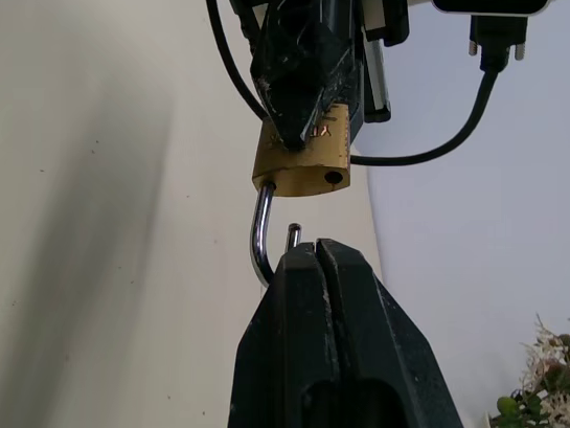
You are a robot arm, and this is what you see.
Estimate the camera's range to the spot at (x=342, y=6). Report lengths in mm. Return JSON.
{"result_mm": 129}
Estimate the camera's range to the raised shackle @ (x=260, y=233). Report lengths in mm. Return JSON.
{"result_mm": 100}
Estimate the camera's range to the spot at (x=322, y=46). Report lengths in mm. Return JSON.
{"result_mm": 114}
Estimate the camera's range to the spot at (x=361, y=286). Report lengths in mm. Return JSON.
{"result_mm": 72}
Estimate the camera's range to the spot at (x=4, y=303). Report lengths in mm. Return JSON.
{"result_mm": 184}
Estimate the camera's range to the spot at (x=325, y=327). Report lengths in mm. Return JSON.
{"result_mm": 65}
